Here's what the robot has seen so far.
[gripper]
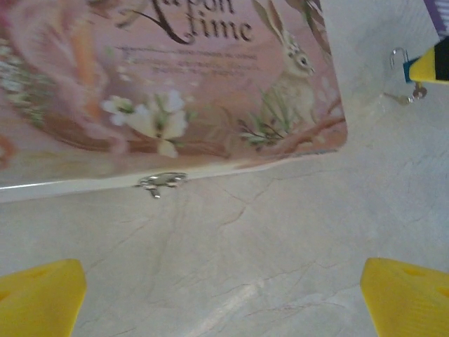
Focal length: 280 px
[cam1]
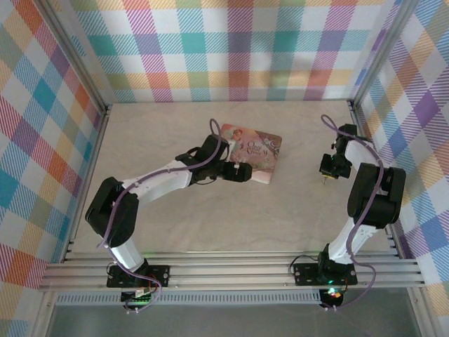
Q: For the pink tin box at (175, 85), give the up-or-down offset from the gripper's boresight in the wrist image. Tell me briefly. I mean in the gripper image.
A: Just 0.051m up.
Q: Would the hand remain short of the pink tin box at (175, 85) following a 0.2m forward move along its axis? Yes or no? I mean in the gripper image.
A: No.
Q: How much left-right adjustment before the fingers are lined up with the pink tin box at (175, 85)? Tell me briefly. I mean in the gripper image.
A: Looks like 0.022m left.
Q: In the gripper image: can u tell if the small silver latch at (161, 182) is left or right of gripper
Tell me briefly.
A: The answer is left.
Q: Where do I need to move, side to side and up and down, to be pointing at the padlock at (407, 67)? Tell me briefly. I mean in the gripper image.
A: Just 0.221m right and 0.039m up.
